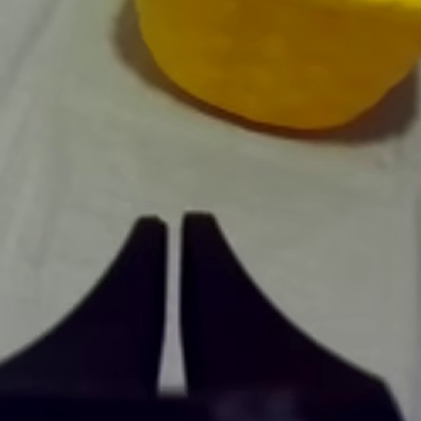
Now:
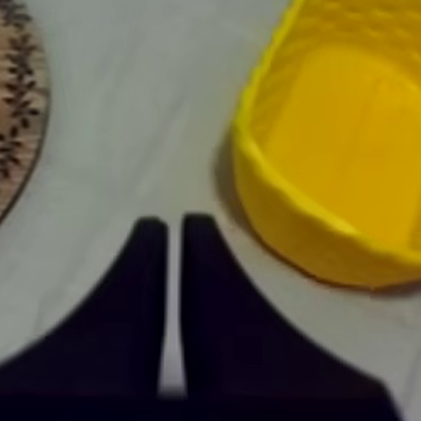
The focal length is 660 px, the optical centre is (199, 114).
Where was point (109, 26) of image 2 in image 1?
out of view
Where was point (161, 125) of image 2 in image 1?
[47, 5]
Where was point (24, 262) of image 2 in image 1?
out of view
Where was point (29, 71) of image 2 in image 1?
out of view
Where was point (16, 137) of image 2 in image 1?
out of view
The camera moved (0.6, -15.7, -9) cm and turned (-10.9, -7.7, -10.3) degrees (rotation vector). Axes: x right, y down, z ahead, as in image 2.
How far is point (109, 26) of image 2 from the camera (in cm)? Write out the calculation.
Same point in image 1: out of view, so can't triangulate
Depth ≈ 49.8 cm
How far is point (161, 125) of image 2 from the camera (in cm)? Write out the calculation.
Same point in image 1: (47, 5)
Lens distortion: too large to triangulate
Depth ≈ 46.5 cm
